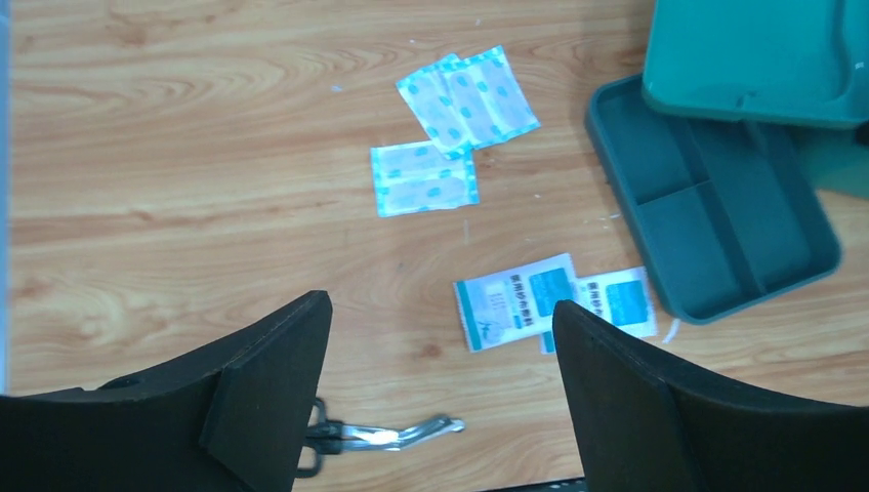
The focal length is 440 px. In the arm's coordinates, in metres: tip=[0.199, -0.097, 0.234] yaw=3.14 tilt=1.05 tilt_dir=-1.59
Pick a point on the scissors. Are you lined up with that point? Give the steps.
Scissors: pixel (379, 436)
Where the gripper would land if lowered vertically: (435, 320)
Error right in the image ≈ -0.044 m
Error up in the image ≈ -0.093 m
Image right, in the arm's axes = (cos(yaw), sin(yaw)) = (cos(3.14), sin(3.14)) = (-1.000, 0.002)
Image up, in the arm's axes = (-sin(yaw), cos(yaw)) = (-0.002, -1.000)
Move = error right * image right + error up * image up = -0.044 * (-1.000, 0.002) + (-0.093) * (-0.002, -1.000) = (0.044, 0.093) m
New position = tip + move = (0.199, -0.097) + (0.044, 0.093) = (0.243, -0.004) m
Length of the move = sqrt(0.044^2 + 0.093^2) = 0.103 m
Lined up (within 0.02 m)? 0.103 >= 0.02, so no
